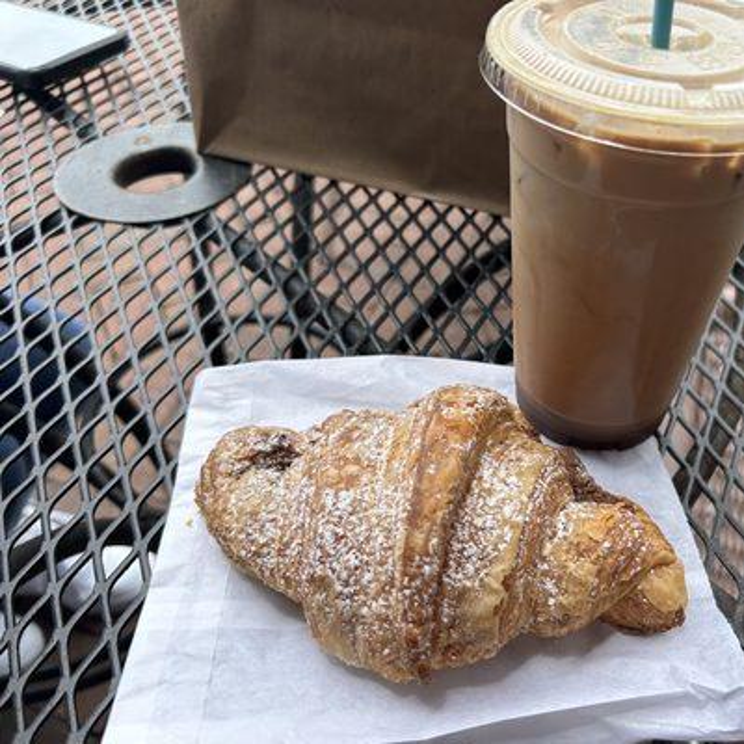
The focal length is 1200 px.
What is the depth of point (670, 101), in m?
0.383
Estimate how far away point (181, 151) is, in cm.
59.0
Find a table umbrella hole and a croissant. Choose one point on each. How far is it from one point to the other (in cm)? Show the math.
Table umbrella hole: pixel (155, 170), depth ≈ 59.5 cm
Croissant: pixel (434, 534), depth ≈ 39.2 cm
Gap across the image ≈ 21.4 cm
Depth gap = 59.5 − 39.2 = 20.3 cm
Distance = √(gap across the image² + depth gap²) = √(21.4² + 20.3²) = 29.5 cm
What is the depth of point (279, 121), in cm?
56.1
